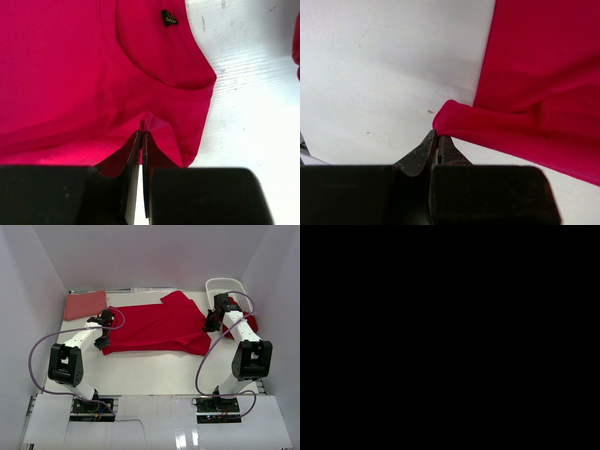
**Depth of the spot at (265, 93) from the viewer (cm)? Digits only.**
21.1

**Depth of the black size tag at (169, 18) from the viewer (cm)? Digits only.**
18.4

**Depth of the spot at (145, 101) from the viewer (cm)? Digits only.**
24.7

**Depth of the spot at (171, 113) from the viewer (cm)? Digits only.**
24.5

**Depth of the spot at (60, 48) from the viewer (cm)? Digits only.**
23.6

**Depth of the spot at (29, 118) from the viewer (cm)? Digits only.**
30.8

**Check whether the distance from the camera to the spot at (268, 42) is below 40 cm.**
yes

